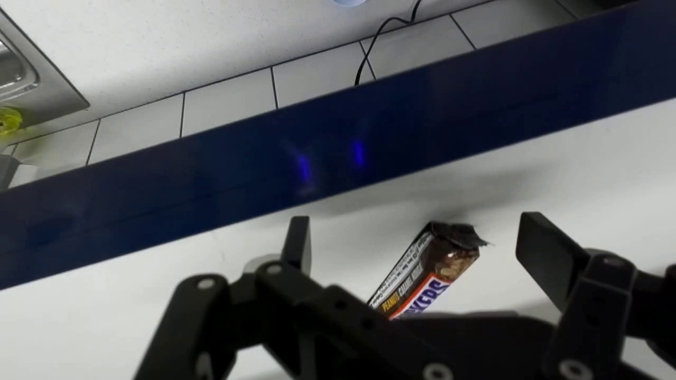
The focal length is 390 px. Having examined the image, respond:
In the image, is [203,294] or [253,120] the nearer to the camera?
[203,294]

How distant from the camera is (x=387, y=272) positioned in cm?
24.8

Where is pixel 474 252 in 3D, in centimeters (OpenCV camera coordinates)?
(7.2, 3.6, 21.0)

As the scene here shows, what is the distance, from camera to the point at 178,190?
8.04 inches

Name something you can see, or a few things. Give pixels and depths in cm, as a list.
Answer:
- chocolate bar (422, 279): 22.2 cm

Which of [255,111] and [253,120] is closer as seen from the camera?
[253,120]

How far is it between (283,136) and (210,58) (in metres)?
0.69

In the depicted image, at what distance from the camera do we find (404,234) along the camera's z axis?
8.52 inches

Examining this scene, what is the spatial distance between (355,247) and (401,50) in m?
0.67

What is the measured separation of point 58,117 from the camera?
847 millimetres

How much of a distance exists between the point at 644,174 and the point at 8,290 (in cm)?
33.7

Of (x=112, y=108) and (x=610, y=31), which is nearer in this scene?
(x=610, y=31)

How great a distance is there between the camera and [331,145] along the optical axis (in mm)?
201

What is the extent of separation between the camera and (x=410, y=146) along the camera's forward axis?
0.19 m

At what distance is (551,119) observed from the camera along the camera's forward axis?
7.20 inches

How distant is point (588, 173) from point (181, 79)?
2.701 ft

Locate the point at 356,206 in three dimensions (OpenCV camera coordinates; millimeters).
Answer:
(7, 10, 190)

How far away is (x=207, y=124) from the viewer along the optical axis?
776 mm
